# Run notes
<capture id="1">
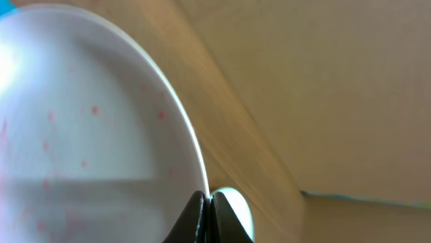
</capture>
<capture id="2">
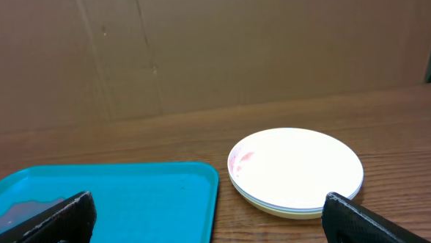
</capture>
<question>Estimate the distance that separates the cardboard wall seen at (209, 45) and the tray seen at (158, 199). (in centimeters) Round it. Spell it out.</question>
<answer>thirty-seven centimetres</answer>
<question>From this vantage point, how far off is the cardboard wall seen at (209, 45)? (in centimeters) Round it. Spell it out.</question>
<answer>fifty-six centimetres</answer>
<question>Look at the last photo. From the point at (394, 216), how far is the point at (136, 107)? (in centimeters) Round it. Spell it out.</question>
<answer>fifty-seven centimetres</answer>
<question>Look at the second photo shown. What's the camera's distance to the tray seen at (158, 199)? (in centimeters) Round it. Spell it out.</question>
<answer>thirty-six centimetres</answer>
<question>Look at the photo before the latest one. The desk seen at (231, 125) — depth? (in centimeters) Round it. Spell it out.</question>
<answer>forty-nine centimetres</answer>
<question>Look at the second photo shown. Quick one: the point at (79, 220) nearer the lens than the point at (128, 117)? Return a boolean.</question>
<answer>true</answer>
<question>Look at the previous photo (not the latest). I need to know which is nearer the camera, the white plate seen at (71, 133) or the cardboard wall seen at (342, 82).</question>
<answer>the white plate</answer>
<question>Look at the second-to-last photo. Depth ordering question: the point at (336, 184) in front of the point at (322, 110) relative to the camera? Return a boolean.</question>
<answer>false</answer>
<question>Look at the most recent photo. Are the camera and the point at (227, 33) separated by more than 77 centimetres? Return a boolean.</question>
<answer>false</answer>
